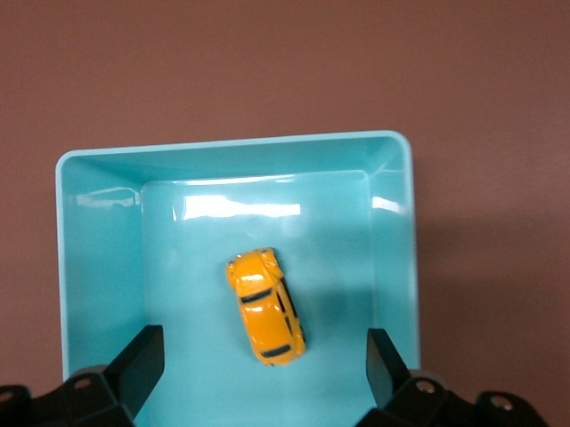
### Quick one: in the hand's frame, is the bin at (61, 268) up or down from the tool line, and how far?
up 19 millimetres

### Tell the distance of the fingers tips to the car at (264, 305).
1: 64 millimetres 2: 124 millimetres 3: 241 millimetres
2

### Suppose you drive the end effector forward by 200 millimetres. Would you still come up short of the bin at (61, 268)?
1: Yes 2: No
2

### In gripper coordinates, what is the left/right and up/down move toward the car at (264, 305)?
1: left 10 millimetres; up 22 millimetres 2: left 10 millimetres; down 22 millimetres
2

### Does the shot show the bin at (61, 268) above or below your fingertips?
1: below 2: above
2

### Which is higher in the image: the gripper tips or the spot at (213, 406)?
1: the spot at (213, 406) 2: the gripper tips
2

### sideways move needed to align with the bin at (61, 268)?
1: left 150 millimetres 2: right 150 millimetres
1

